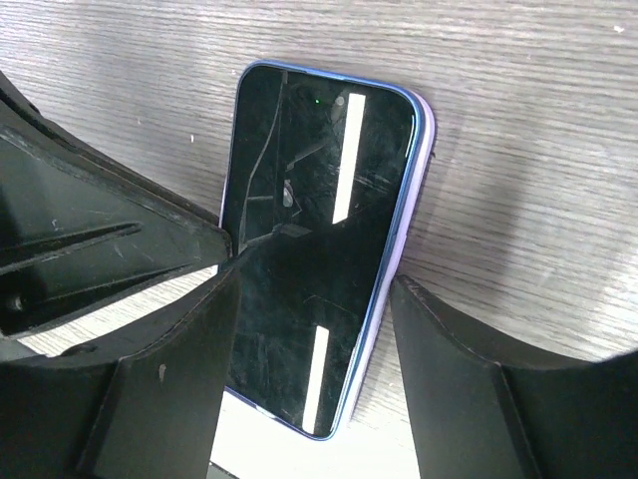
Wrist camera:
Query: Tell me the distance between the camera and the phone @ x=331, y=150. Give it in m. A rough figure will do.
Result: 0.13
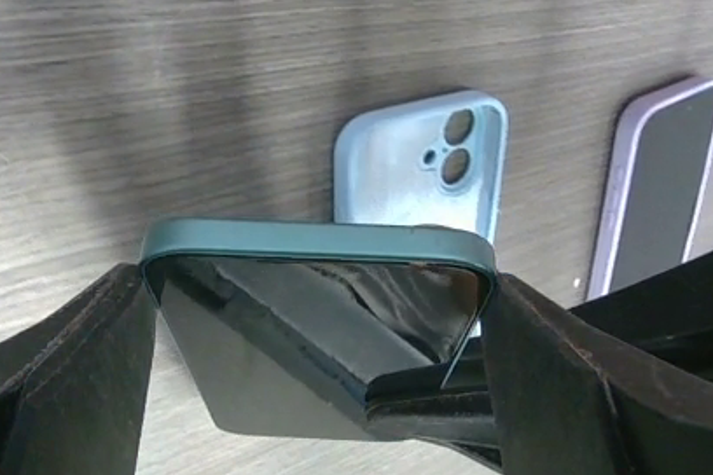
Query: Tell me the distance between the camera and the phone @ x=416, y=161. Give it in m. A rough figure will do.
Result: 0.27
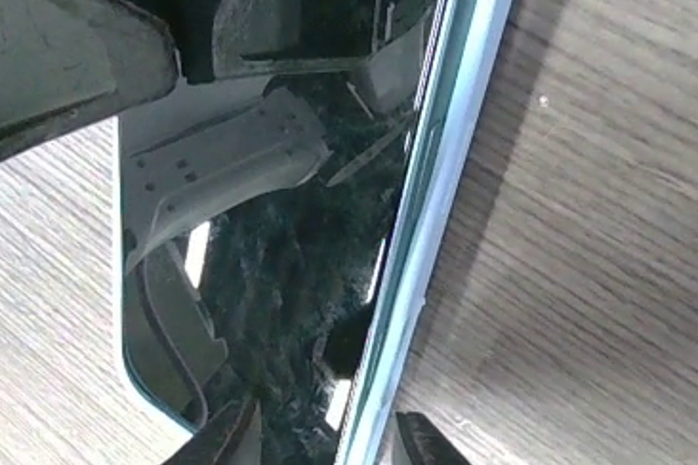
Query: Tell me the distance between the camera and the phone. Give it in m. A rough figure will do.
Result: 0.13
